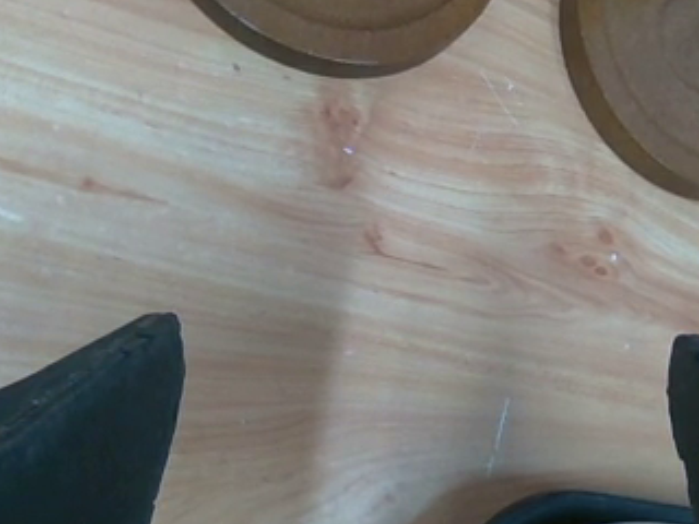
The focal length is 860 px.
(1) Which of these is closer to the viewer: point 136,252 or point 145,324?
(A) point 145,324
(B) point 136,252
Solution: (A) point 145,324
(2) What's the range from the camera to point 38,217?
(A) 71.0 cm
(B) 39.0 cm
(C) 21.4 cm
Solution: (C) 21.4 cm
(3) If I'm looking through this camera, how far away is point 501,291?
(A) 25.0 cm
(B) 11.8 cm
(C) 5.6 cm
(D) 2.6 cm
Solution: (A) 25.0 cm
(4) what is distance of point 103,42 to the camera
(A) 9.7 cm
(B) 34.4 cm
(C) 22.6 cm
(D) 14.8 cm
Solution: (C) 22.6 cm
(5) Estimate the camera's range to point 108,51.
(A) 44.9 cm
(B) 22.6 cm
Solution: (B) 22.6 cm
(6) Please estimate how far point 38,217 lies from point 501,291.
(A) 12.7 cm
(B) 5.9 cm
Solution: (A) 12.7 cm
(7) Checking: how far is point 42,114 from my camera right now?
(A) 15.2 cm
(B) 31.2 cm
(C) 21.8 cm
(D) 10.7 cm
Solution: (C) 21.8 cm
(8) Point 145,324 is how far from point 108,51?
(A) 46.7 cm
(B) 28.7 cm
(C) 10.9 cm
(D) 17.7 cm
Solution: (C) 10.9 cm
